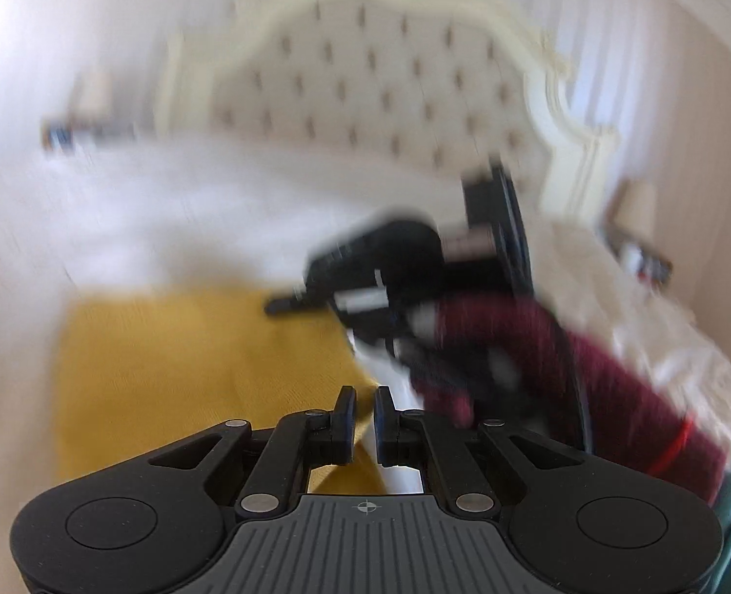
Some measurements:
1. Depth reading at pixel 366,112? (in centimeters) A rough figure will do.
Seen from the camera, pixel 366,112 lies at a depth of 112 cm.
2. Can you estimate how far pixel 417,121 is from pixel 366,112? (in centimeters) A rough figure will do.
The segment joining pixel 366,112 and pixel 417,121 has a length of 17 cm.
3. does the camera sit more than 28 cm from pixel 414,267
Yes or no?
No
